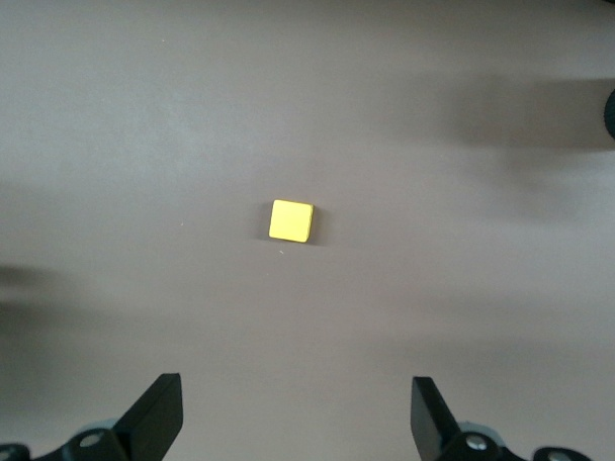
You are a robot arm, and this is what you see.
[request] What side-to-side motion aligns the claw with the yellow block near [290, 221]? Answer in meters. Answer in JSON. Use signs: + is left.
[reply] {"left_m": 0.032}
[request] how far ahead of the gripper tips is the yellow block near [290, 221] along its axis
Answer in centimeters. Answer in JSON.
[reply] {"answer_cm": 35.8}
